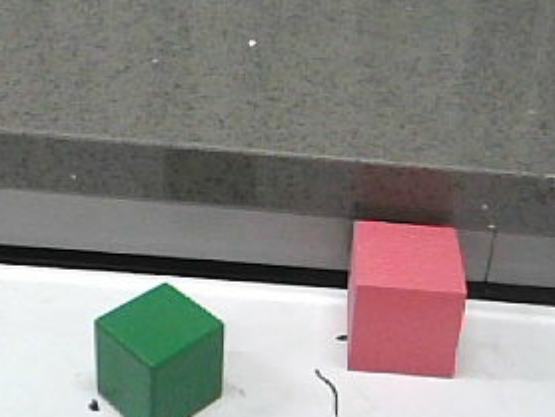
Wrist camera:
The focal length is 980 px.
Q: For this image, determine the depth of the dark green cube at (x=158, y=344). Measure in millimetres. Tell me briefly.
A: Depth: 480 mm.
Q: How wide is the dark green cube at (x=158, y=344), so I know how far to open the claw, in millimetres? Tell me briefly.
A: Maybe 72 mm.
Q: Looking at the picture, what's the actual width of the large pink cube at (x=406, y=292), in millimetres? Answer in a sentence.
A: I'd say 60 mm.
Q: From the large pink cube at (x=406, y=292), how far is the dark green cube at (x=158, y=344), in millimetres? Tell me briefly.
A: Estimated: 131 mm.
